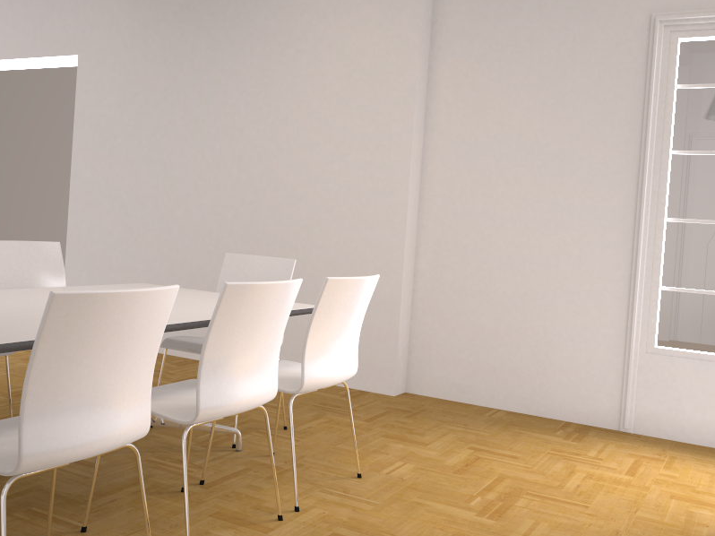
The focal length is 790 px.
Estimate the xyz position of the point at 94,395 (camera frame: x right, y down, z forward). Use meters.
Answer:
(-0.71, 0.34, 2.13)

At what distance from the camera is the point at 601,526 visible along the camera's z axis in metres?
3.27

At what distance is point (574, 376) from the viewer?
506cm

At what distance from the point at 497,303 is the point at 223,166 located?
233cm

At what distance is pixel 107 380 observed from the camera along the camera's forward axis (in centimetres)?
216

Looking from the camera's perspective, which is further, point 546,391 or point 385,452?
point 546,391

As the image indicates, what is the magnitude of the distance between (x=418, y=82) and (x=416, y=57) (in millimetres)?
161

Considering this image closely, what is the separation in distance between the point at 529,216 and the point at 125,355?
138 inches

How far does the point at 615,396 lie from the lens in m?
4.95

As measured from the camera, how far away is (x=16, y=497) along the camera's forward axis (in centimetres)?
305

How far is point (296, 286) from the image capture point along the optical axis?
289 cm

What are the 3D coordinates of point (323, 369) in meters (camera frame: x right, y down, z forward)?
(-0.14, 0.41, 3.26)

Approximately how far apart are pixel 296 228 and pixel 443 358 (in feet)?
4.62

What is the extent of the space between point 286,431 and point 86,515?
1643 mm

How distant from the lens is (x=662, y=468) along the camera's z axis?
4.20 meters

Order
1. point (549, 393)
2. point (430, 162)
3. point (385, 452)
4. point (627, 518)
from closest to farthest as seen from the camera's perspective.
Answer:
point (627, 518) < point (385, 452) < point (549, 393) < point (430, 162)

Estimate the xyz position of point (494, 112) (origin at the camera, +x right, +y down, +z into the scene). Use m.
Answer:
(0.90, -1.03, 5.26)

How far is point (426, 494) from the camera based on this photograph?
3.48 metres

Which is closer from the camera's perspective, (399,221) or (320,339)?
(320,339)

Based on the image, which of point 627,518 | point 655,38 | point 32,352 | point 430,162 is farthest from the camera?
point 430,162

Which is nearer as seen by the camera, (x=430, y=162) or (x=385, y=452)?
(x=385, y=452)

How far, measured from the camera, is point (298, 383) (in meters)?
3.36

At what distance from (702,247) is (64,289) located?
3.59 meters
